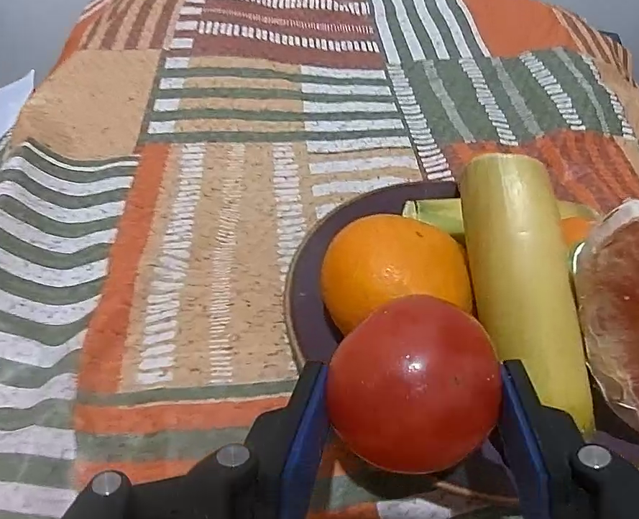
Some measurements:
How far is pixel (563, 270) from where the picture was taken in centimetres?
=> 13.5
How far away does pixel (167, 243) sit from the point where this was shot in centimetres?
=> 23.2
Is it more than 60 centimeters from the camera to pixel (436, 114)? Reply YES or NO.
=> NO.
